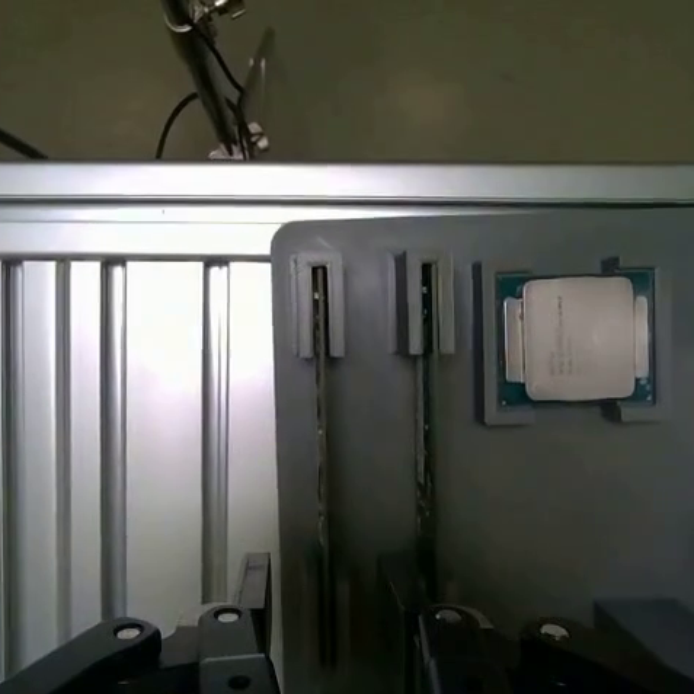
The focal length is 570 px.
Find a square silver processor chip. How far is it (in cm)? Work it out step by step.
Pixel: (579, 319)
Edge pixels: (578, 277), (580, 400)
Size in the image = √((580 - 578)² + (400 - 277)²) = 123 px
Actual size ≈ 4.2 cm
Depth = focal length · actual size / size in the image = 570 · 4.2 / 123 = 19.5 cm
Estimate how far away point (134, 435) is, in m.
0.222
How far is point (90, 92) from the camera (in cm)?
107.8
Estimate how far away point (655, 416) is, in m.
0.197
